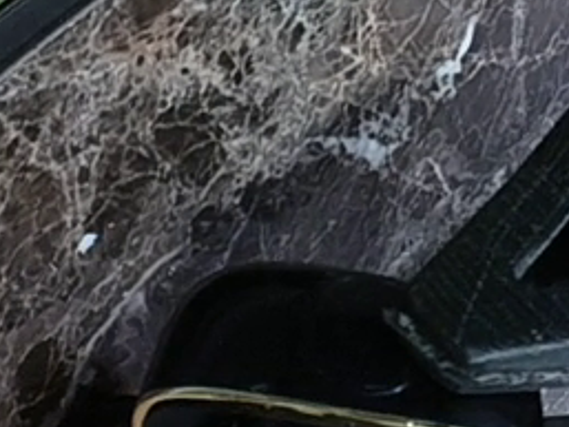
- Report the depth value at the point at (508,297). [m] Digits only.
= 0.093
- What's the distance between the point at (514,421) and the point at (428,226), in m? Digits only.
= 0.163
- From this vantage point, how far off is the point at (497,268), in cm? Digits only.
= 9.7
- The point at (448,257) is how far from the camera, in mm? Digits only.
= 99
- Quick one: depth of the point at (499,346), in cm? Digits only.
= 8.8
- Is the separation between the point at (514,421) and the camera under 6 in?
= yes
